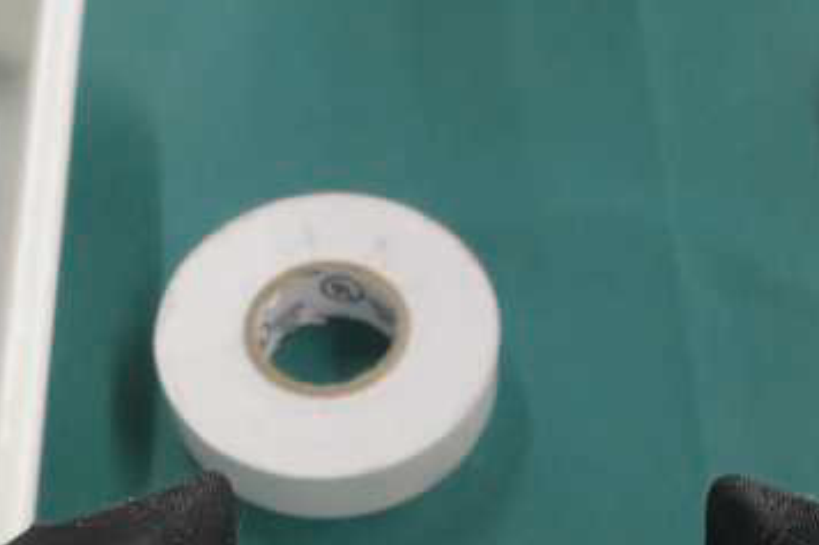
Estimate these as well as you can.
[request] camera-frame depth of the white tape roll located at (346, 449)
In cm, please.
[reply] Approximately 30.6 centimeters.
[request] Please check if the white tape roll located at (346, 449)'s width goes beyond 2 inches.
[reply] Yes.
